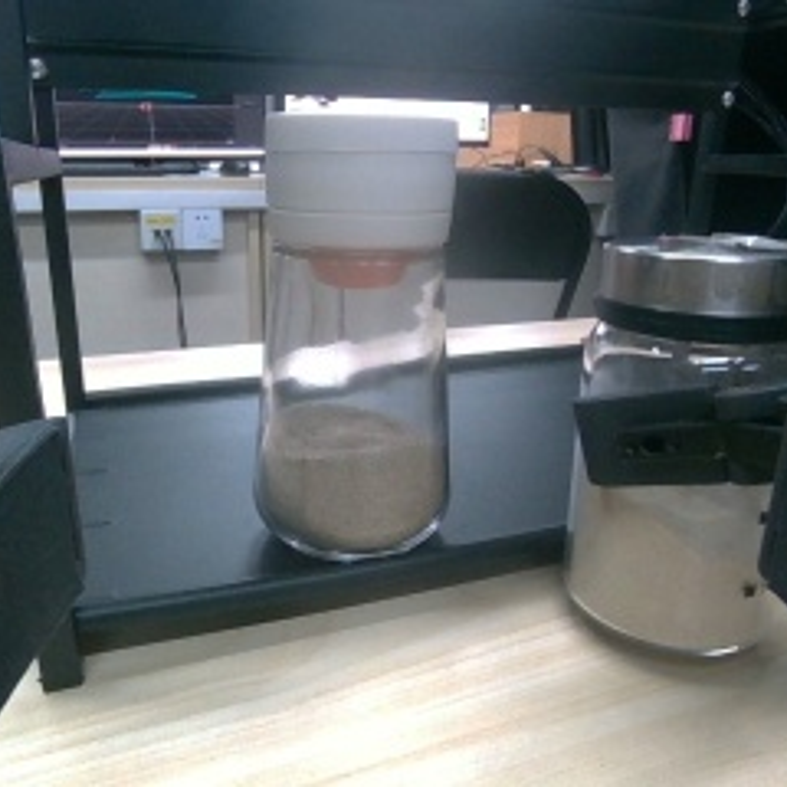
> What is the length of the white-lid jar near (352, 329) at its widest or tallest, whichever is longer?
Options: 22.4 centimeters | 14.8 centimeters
14.8 centimeters
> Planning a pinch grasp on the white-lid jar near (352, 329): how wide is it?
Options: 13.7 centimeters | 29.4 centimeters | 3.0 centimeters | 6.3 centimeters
6.3 centimeters
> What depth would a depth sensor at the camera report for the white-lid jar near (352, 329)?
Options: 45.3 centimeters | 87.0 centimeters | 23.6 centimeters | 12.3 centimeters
23.6 centimeters
